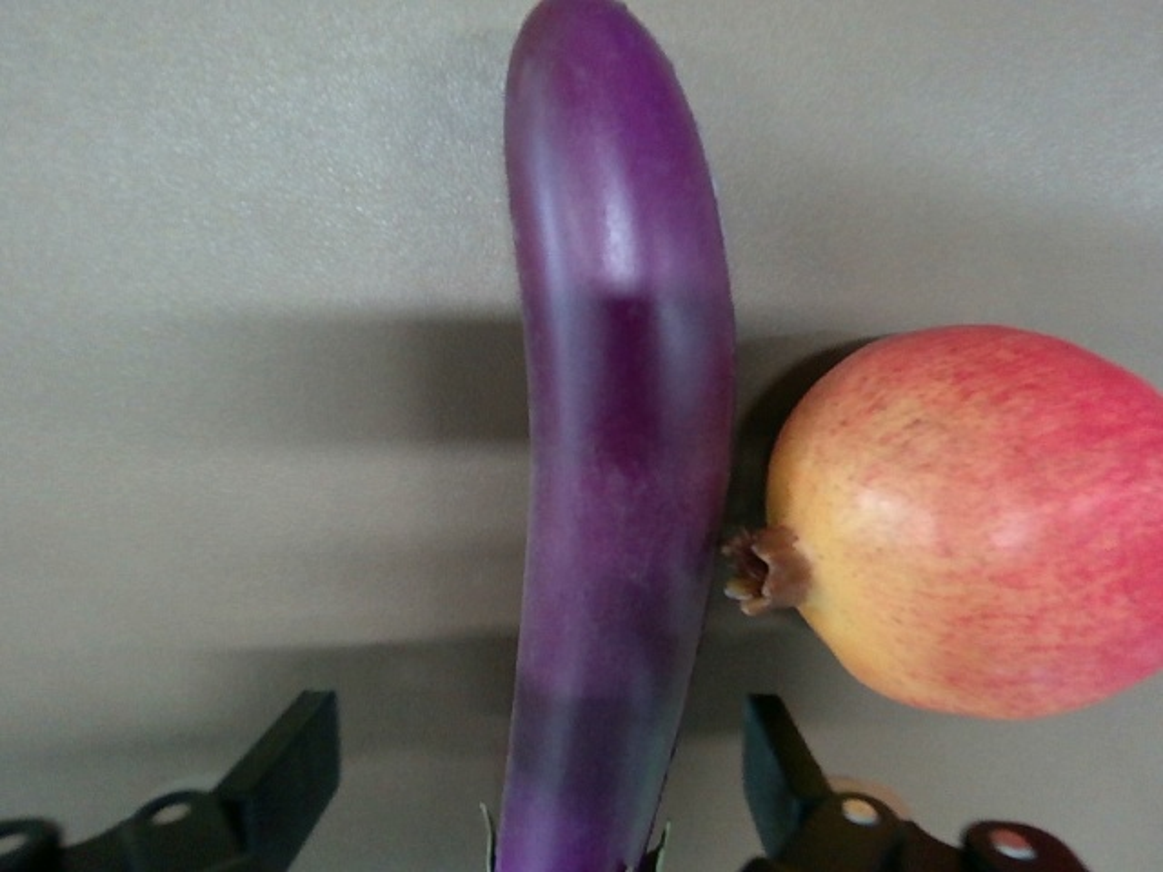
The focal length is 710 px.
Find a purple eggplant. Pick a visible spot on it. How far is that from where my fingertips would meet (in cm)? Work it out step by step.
Where the fingertips would meet: pixel (543, 710), depth ≈ 16.4 cm
Purple eggplant: pixel (616, 455), depth ≈ 12.1 cm
Forward = object depth - fingertip depth = 12.1 - 16.4 = -4.3 cm
Right of the fingertips ≈ 1.5 cm
Down from the fingertips ≈ -6.0 cm
Distance = sqrt(forward^2 + right^2 + down^2) = sqrt((-4.3)^2 + 1.5^2 + (-6.0)^2) = 7.5 cm
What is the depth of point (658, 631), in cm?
13.1
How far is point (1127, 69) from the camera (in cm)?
16.0
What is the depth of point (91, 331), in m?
0.141
